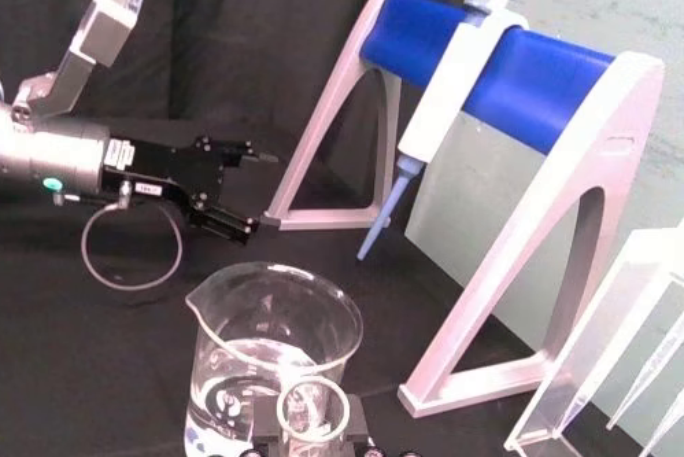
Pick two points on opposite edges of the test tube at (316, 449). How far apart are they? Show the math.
True size ≈ 1.6 cm
Endpoints: (283, 449), (342, 449)
Apparent size = 342 − 283 = 59 px
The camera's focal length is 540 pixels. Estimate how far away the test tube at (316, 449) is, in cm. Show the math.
Depth = focal length × true size ÷ apparent size = 540 × 1.6 ÷ 59 = 14.6 cm
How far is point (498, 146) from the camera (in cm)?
88.3
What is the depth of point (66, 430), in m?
0.35
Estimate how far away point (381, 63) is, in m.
0.52
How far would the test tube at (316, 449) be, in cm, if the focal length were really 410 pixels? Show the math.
Depth = focal length × true size ÷ apparent size = 410 × 1.6 ÷ 59 = 11.1 cm
